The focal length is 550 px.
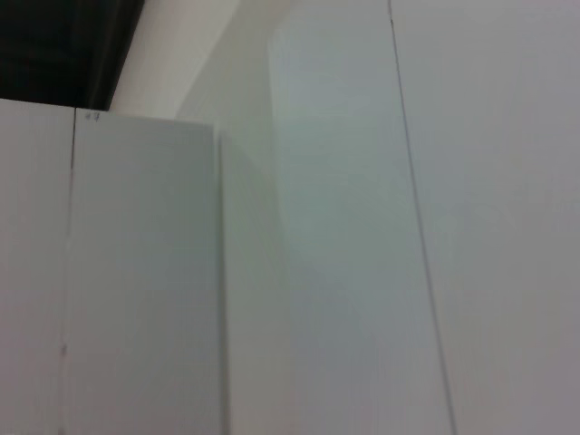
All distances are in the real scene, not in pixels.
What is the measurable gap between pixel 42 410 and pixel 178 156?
67.7cm

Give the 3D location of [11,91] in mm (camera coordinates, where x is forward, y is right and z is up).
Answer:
(3470, -1784, 808)

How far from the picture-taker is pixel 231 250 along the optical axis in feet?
4.402

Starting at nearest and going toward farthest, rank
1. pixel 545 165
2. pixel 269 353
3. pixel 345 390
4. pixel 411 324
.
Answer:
pixel 545 165, pixel 411 324, pixel 345 390, pixel 269 353

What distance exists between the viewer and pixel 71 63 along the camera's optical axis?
3558mm

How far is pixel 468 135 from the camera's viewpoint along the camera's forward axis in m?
0.652

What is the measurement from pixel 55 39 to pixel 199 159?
101.77 inches

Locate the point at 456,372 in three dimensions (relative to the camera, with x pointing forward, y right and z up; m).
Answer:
(0.654, 0.189, -0.180)

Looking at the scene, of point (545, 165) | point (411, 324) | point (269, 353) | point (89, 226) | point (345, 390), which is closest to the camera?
point (545, 165)

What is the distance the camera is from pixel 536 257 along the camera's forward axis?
56.4 centimetres

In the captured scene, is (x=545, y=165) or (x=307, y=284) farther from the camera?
(x=307, y=284)

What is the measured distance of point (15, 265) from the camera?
1247 millimetres

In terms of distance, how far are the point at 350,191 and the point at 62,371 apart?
80.4 cm

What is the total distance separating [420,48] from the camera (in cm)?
73.6

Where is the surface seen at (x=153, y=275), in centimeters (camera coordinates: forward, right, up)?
(135.3, -35.1, -13.8)

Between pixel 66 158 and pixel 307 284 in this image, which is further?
pixel 66 158

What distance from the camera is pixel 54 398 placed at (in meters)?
1.215

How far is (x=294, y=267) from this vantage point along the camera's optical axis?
102.3cm

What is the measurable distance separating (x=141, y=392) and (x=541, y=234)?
1.018 metres

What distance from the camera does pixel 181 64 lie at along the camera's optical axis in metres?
1.781

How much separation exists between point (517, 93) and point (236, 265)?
0.836 metres

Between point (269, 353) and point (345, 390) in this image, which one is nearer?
point (345, 390)

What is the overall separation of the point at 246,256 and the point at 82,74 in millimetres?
2863
